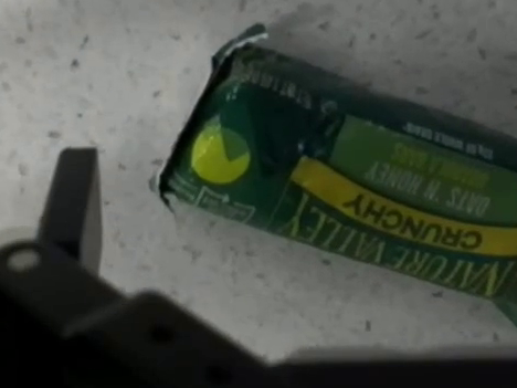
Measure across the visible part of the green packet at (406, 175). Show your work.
Physical span ≈ 4.0 cm
Endpoints: (375, 265), (430, 109)
Apparent span = √((430 − 375)² + (265 − 109)²) = 165 px
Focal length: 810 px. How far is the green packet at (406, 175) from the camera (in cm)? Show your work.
Depth = focal length × physical span / apparent span = 810 × 4.0 / 165 = 19.6 cm
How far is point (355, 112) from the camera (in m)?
0.187
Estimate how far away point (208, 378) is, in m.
0.083
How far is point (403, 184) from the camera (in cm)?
19.1
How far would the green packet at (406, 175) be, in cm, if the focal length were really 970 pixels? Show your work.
Depth = focal length × physical span / apparent span = 970 × 4.0 / 165 = 23.5 cm
